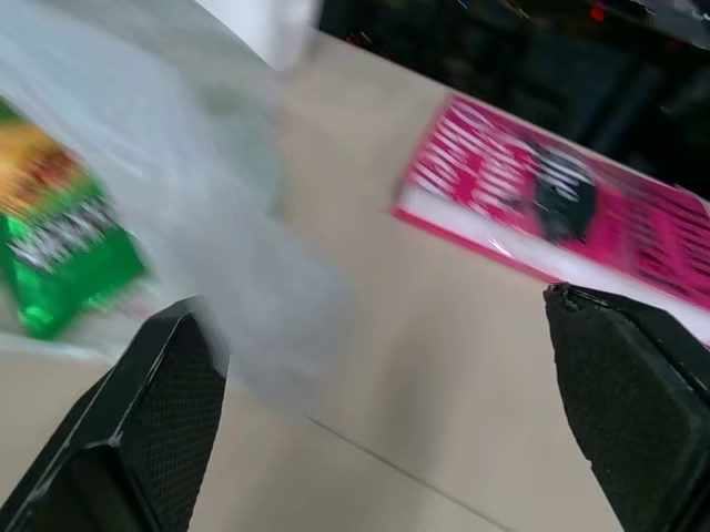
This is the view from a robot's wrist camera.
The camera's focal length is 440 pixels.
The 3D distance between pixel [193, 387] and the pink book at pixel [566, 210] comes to 0.307 m.
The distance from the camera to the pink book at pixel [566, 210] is 0.316 m.
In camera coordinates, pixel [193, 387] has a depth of 0.078 m.
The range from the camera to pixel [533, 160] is 0.359 m.
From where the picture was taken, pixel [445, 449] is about 0.190 m away.
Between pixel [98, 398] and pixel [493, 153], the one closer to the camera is pixel [98, 398].
